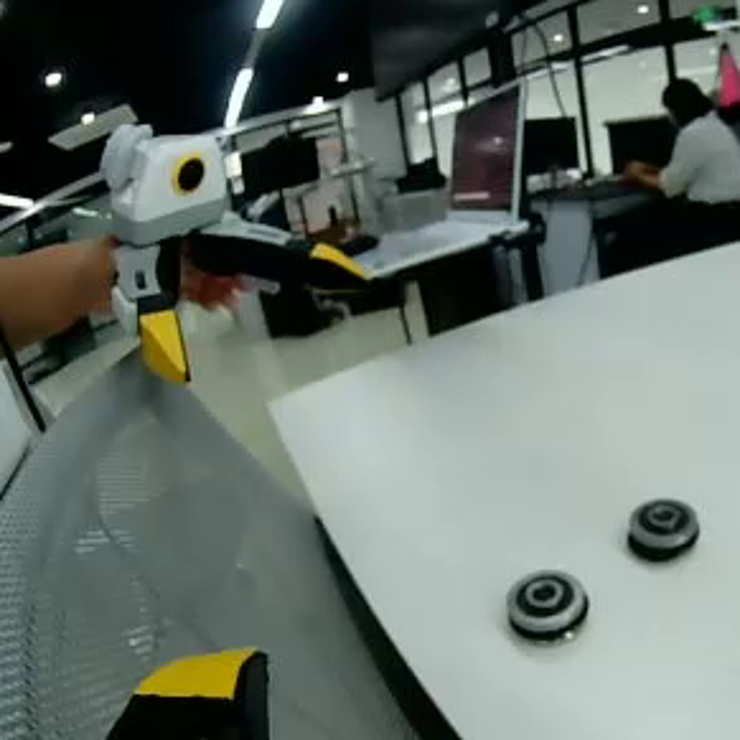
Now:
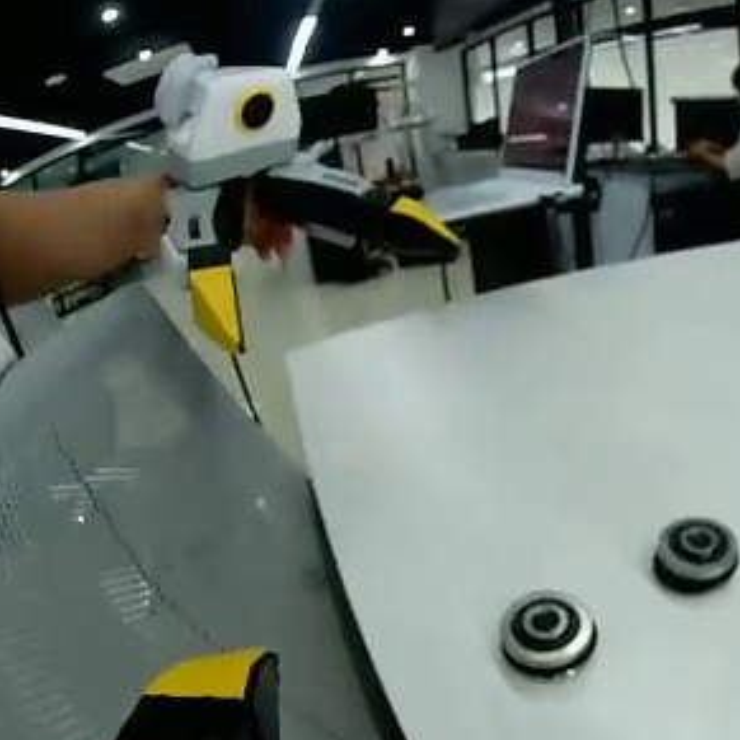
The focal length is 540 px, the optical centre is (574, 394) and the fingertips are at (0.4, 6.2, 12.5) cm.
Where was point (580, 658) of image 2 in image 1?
[576, 622]
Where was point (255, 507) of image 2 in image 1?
[268, 545]
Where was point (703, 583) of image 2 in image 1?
[670, 551]
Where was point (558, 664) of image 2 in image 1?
[558, 627]
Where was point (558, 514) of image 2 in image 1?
[540, 510]
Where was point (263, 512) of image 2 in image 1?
[275, 549]
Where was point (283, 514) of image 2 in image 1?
[295, 550]
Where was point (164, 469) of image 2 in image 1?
[182, 516]
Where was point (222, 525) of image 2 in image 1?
[239, 562]
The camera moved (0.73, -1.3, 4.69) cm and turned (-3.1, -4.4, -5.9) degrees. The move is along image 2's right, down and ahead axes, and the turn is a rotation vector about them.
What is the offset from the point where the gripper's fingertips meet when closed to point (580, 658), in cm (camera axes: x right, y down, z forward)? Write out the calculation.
Match in image 1: (576, 622)
Lens distortion: too large to triangulate
Depth by eye ≈ 21.4 cm
Right of the camera ≈ 0.3 cm
Down from the camera ≈ 11.5 cm
Offset = (right, down, depth) - fingertips = (0.3, 11.5, 21.4) - (0.4, 6.2, 12.5) = (-0.1, 5.3, 8.9) cm
Would closing now pinch that exact spot? no
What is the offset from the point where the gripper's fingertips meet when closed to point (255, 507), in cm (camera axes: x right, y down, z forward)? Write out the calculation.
Match in image 1: (268, 545)
Lens distortion: large, but it has little effect on this depth
Corrected for the turn = (268, 545) rotated by (3.1, 4.4, 5.9) degrees = (312, 480)
Shift in x = 312 - 255 = 57 px
Pixels from centre = 312 - 574 = -262 px
Depth = (focal length * move right - pixels from centre * move ahead) / shift = (540 * 0.73 - (-262) * 4.69) / 57 = (394.2 - (-1228.78)) / 57 = 1622.98 / 57 = 28.5 cm
Right of the camera ≈ -19.6 cm
Down from the camera ≈ 6.9 cm
Offset = (right, down, depth) - fingertips = (-19.6, 6.9, 28.5) - (0.4, 6.2, 12.5) = (-20.0, 0.7, 16.0) cm
Would closing now pinch that exact spot? no
